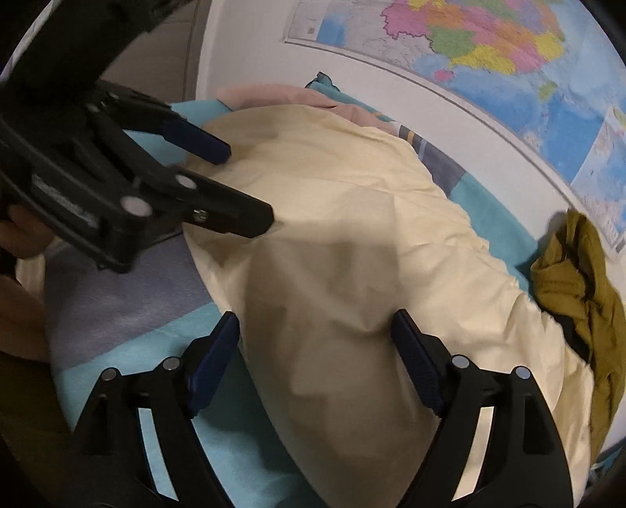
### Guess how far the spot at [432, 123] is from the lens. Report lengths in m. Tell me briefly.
Looks like 0.352 m.

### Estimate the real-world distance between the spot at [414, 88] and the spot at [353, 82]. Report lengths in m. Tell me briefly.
Close to 0.166 m.

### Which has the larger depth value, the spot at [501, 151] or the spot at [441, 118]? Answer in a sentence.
The spot at [441, 118] is the farther one.

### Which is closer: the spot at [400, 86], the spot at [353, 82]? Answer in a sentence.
The spot at [400, 86] is closer.

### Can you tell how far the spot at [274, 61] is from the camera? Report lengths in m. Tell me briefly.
About 0.614 m.

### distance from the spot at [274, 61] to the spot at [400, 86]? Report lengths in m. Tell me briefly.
Roughly 0.509 m in a straight line.

